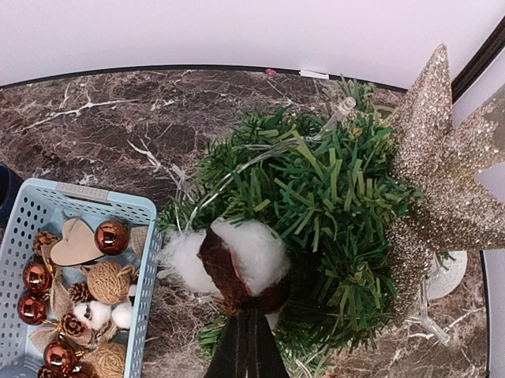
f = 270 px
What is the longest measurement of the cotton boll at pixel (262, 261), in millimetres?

Roughly 25 mm

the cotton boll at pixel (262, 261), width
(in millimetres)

Roughly 15 mm

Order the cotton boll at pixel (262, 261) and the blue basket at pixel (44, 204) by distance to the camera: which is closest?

The cotton boll

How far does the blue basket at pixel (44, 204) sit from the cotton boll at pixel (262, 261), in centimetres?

Roughly 38.2 cm

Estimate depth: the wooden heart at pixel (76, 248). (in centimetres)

Roughly 31.4 cm

